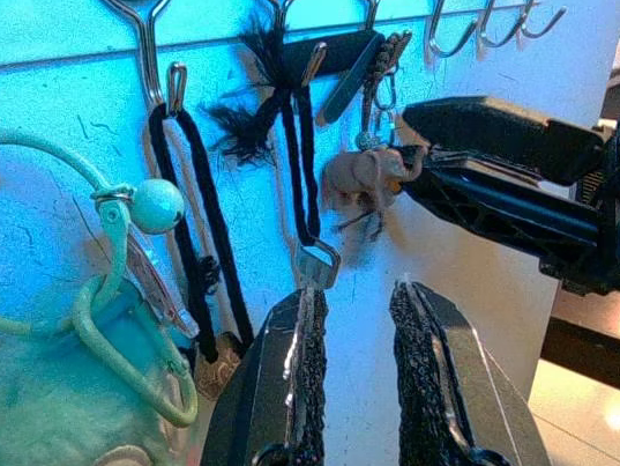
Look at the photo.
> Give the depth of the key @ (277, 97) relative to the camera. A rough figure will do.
I'd say 14 centimetres.
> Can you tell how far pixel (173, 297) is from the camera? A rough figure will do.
About 11 centimetres.
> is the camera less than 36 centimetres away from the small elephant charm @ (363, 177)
Yes
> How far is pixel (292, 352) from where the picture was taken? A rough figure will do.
Close to 8 centimetres.
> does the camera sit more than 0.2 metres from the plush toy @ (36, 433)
No
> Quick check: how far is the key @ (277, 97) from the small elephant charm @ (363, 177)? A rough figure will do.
approx 4 centimetres
